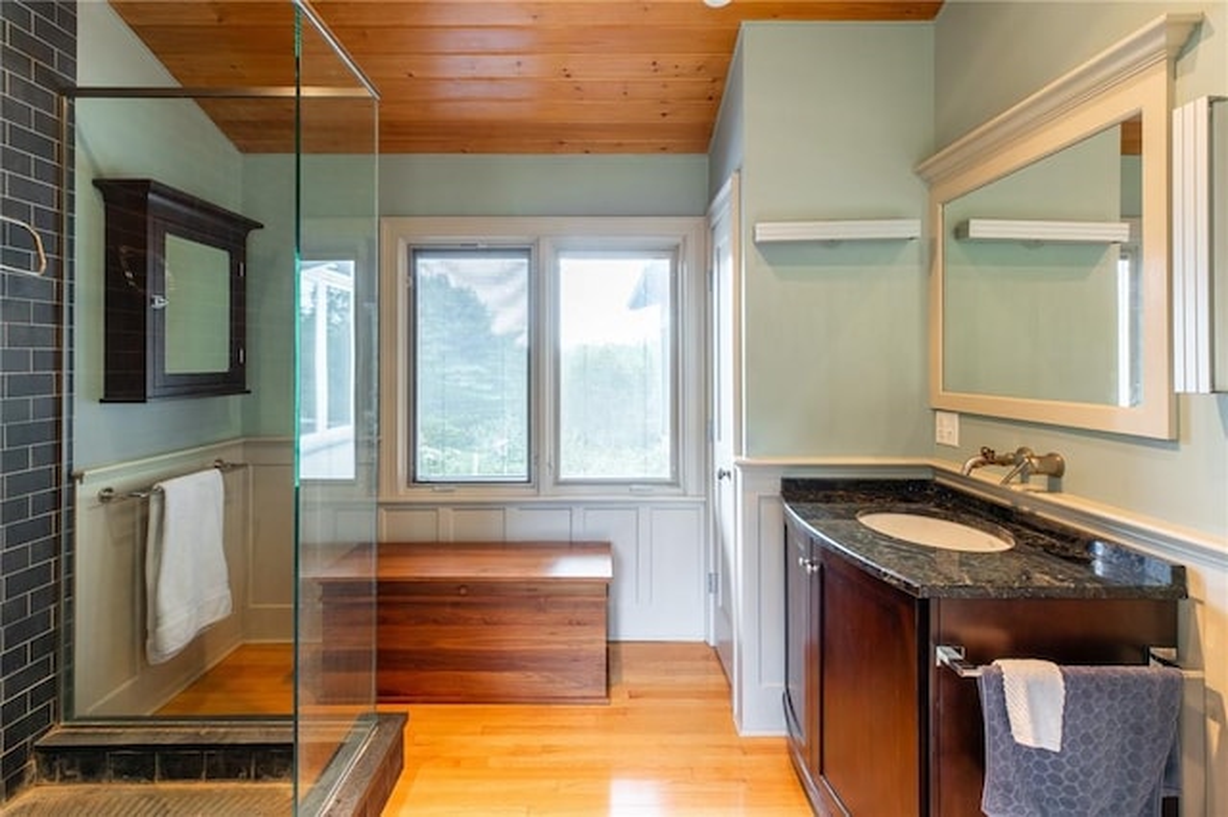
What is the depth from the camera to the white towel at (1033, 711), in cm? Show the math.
Opposite edges: (1031, 659), (1031, 748)
Real span across the line of sight ≈ 16.9 cm
Apparent span = 748 - 659 = 89 px
Focal length ≈ 620 px
Distance from the camera = focal length × real span / apparent span = 620 × 16.9 / 89 = 117.7 cm
